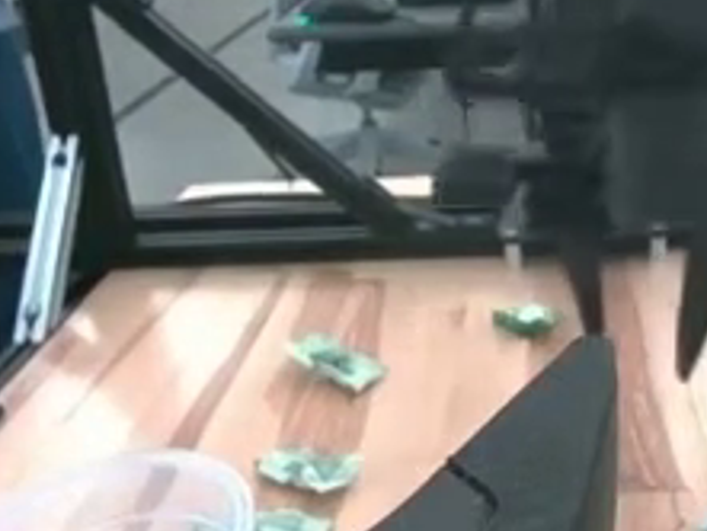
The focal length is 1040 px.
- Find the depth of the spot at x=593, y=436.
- 79 millimeters
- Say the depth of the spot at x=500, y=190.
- 412 millimeters
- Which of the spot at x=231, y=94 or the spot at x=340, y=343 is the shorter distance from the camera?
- The spot at x=340, y=343
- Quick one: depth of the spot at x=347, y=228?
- 837 millimeters
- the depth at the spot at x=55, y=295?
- 789 millimeters
